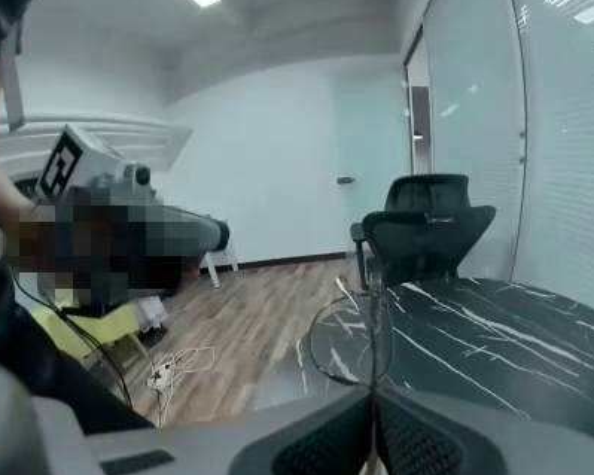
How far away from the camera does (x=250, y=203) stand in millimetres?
3129

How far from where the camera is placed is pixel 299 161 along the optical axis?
2865mm

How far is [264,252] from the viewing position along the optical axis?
321.0 centimetres

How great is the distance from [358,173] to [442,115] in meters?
1.451

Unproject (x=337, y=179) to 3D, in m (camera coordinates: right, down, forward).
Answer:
(0.473, -0.730, 2.782)

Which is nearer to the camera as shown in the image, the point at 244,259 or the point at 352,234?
the point at 352,234

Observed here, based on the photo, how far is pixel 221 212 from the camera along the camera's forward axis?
128.54 inches

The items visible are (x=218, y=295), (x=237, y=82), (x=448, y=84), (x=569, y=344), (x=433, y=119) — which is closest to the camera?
(x=569, y=344)

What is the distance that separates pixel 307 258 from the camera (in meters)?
3.077

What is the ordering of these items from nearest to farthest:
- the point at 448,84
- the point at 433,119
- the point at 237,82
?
the point at 448,84
the point at 433,119
the point at 237,82

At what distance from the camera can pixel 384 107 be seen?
2.471 meters

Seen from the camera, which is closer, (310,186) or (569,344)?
(569,344)

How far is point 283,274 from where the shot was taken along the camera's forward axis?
2823 mm

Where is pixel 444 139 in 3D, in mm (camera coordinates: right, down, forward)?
(953, -725, 1289)

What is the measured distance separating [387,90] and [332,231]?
6.284ft

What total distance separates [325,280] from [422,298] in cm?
194.8

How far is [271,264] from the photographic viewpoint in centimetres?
320.6

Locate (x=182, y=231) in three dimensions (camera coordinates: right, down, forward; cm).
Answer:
(-8.3, -0.6, 16.7)

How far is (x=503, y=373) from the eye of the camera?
0.216m

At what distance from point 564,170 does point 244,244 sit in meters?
3.272

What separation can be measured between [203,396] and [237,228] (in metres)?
2.315

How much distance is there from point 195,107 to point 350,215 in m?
2.649

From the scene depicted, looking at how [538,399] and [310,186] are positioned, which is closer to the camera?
[538,399]
